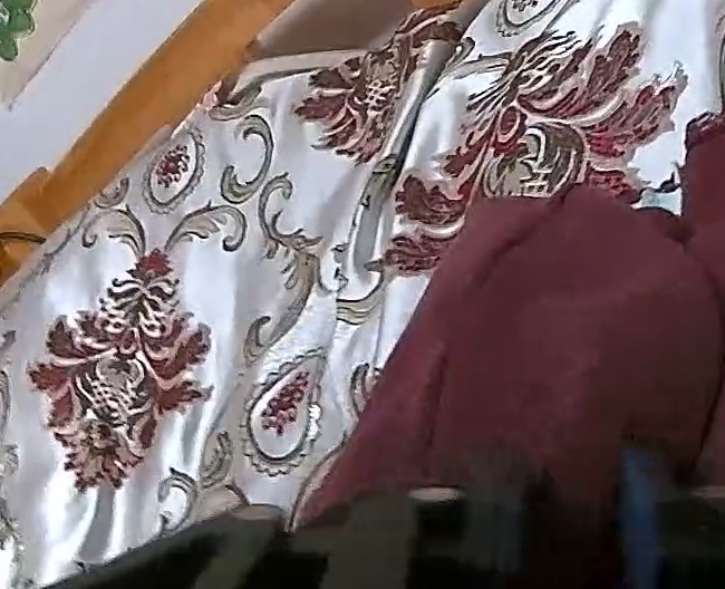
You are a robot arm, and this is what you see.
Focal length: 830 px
How far into the scene is the spot at pixel (373, 158), counting from the camera? A rough figure will do. Use a full sentence. The camera sees the spot at pixel (373, 158) at a depth of 548mm.
If you stretched a string from the spot at pixel (382, 345) straight to the spot at pixel (373, 158), how long would it be? A rough figure will do. Use a full sentence. The distance from the spot at pixel (382, 345) to the spot at pixel (373, 158) is 200mm.
What depth would a depth sensor at the camera report for the spot at pixel (288, 81)? A rough figure will do. Use a full sentence. The distance between the lens and the spot at pixel (288, 81) is 661mm.
Estimate the camera's range to the spot at pixel (244, 470). A rough figure will do. Use a full sentence. Measured from the camera, the spot at pixel (244, 470) is 434mm away.
